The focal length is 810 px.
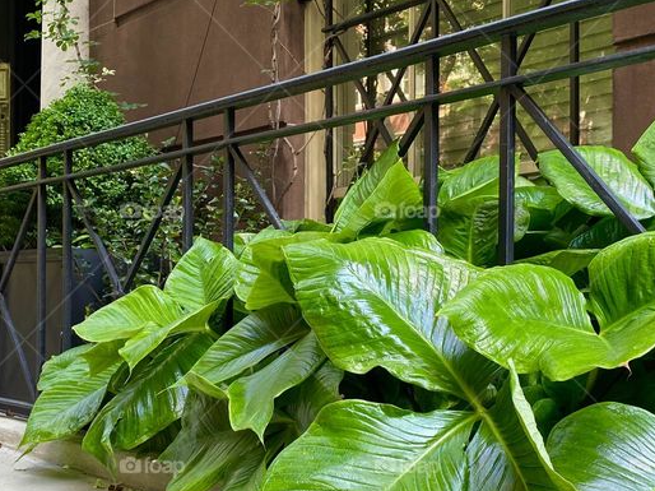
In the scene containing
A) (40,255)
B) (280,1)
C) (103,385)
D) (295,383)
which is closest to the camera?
(295,383)

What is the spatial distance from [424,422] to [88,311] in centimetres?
238

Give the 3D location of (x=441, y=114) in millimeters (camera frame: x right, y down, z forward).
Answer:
(564, -642, 3991)

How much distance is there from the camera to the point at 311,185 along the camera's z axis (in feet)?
14.4

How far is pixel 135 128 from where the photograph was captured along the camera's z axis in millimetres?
2722

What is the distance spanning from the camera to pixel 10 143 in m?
8.26

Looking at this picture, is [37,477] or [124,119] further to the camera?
[124,119]

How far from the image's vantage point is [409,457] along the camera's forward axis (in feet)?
3.91

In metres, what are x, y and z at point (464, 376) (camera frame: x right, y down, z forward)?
(0.22, 0.21, 1.29)

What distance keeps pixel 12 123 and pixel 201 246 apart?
22.2 feet

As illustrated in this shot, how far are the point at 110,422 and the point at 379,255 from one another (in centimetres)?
108

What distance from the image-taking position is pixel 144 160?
8.93 feet

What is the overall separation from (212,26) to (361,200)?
320 cm

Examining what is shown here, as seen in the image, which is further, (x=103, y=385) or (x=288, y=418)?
(x=103, y=385)

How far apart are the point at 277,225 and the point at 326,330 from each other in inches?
39.0

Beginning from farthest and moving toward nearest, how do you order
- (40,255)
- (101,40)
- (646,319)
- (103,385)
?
(101,40)
(40,255)
(103,385)
(646,319)

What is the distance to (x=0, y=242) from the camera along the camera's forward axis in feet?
13.4

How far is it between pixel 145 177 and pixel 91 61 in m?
1.46

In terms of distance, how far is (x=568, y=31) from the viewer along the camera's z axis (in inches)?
134

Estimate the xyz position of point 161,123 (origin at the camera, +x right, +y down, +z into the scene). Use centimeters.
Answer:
(-53, -39, 266)

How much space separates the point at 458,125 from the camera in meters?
3.87

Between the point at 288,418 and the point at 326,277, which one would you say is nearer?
the point at 326,277

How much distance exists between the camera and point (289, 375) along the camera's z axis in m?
1.47
